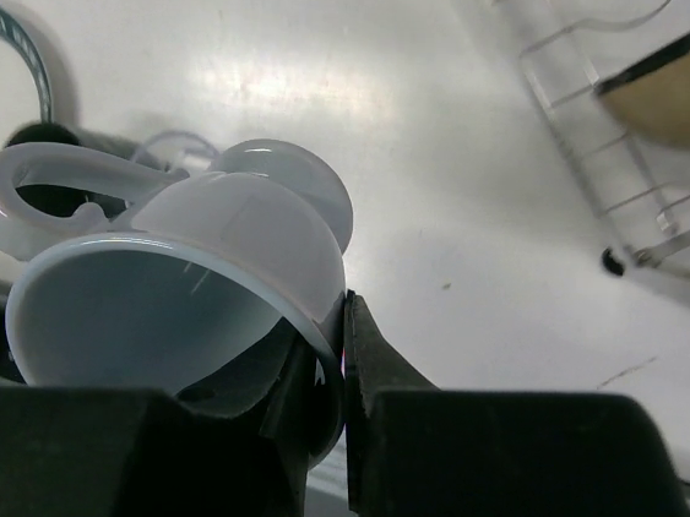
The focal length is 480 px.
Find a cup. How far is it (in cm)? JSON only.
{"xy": [148, 297], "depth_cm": 16.1}
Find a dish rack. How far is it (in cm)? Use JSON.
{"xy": [585, 16], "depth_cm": 33.5}
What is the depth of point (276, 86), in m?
0.394
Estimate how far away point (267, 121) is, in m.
0.399
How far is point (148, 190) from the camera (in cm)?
15.3
